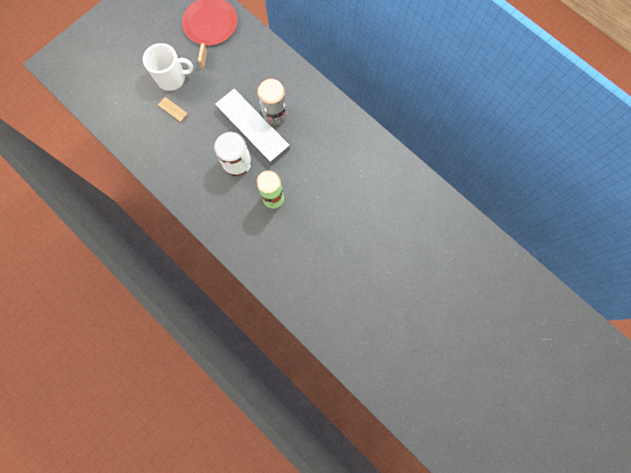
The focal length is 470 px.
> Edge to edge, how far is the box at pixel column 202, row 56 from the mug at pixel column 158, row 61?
24 mm
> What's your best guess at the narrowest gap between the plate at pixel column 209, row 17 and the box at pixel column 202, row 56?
13 mm
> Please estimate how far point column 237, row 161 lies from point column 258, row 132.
128 mm
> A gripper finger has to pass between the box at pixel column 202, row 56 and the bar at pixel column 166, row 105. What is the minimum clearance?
126 mm
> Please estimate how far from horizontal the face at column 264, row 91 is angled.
2 degrees
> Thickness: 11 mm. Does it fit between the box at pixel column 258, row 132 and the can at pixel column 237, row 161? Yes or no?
yes
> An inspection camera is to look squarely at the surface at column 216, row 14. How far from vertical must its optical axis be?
0 degrees
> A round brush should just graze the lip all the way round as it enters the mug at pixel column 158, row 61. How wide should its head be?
74 mm
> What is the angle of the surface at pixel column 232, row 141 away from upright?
90 degrees
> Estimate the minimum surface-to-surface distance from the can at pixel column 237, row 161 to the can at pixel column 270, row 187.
72 mm
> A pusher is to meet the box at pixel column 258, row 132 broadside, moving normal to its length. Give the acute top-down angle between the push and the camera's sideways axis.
43 degrees
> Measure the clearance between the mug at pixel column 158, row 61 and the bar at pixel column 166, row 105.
23 mm
